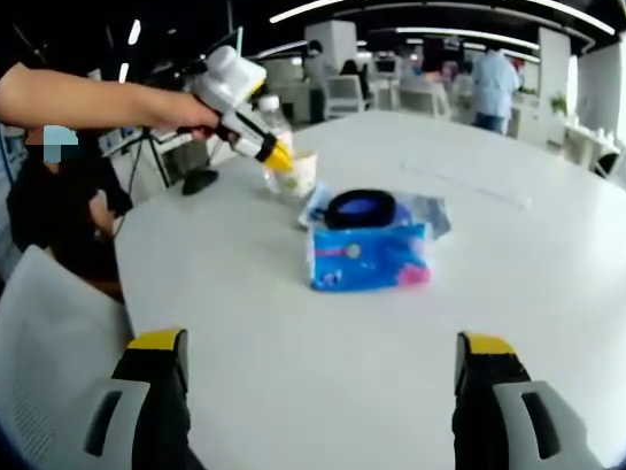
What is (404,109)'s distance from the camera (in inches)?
85.23

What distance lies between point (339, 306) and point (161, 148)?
1.737 metres

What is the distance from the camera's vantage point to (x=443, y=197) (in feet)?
1.250

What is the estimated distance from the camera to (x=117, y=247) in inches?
14.92

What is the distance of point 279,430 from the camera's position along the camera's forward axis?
0.148m

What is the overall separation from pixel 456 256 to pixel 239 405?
0.292m

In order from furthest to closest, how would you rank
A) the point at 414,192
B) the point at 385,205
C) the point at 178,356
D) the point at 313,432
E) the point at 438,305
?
the point at 414,192 > the point at 385,205 > the point at 438,305 > the point at 313,432 > the point at 178,356

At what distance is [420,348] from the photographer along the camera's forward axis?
7.48 inches

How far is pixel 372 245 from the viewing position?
0.895ft

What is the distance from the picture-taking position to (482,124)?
75.90 inches

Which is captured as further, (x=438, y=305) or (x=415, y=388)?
(x=438, y=305)

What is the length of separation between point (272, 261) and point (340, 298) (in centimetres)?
10.4

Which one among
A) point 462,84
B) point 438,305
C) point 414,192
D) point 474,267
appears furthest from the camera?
point 462,84

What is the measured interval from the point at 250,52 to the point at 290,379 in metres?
5.093

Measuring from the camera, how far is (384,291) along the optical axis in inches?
9.84

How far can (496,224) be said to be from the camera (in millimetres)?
303

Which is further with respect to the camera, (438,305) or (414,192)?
(414,192)

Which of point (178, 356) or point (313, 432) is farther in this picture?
point (313, 432)

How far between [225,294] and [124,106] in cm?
28.0

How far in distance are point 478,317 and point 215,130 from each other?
1.256ft

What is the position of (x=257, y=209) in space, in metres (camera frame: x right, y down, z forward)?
(-0.096, -0.044, 0.415)

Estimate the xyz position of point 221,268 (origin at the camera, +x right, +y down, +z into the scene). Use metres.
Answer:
(-0.122, 0.045, 0.307)

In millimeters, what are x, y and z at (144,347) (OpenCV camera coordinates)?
(-71, 48, 76)
